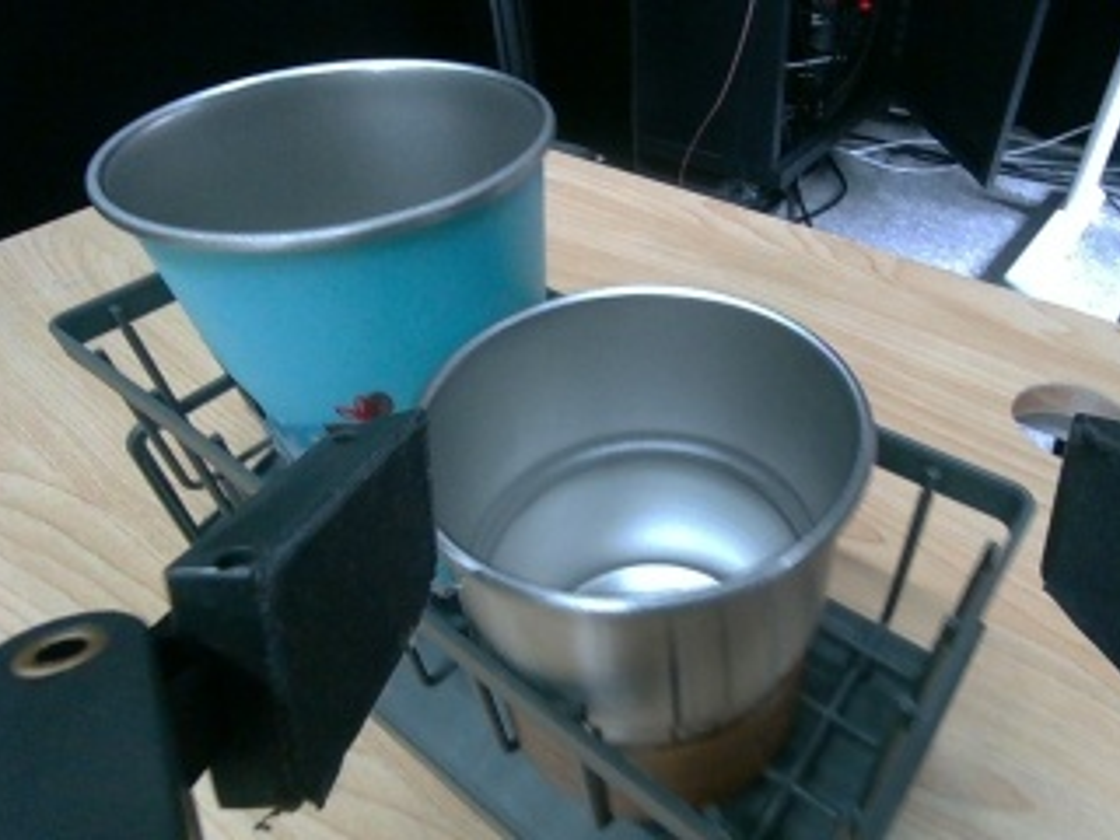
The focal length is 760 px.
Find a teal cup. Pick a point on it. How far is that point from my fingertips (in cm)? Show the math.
Where the fingertips would meet: at (724, 463), depth ≈ 11.2 cm
Teal cup: at (337, 243), depth ≈ 12.0 cm
Forward = object depth - fingertip depth = 12.0 - 11.2 = 0.8 cm
Right of the fingertips ≈ -6.1 cm
Down from the fingertips ≈ -3.4 cm
Distance = √(forward² + right² + down²) = √(0.8² + (-6.1)² + (-3.4)²) = 7.0 cm
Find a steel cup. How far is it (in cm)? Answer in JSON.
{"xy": [659, 526], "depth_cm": 18.6}
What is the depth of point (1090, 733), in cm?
21.8
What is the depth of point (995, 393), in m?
0.329
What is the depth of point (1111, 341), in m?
0.355
